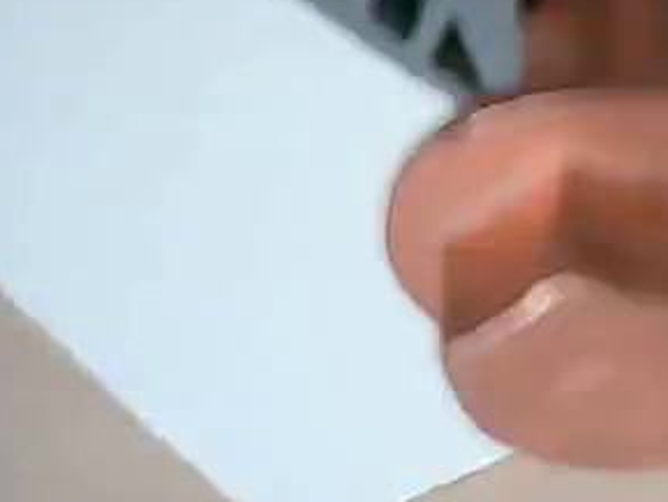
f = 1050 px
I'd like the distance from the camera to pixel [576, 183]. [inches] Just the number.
2.8

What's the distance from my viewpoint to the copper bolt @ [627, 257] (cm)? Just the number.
6.9

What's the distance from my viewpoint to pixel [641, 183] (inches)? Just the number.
2.8

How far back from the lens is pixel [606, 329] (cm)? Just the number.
6.9

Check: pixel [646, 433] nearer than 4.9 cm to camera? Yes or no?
no

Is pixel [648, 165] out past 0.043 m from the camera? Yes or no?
yes

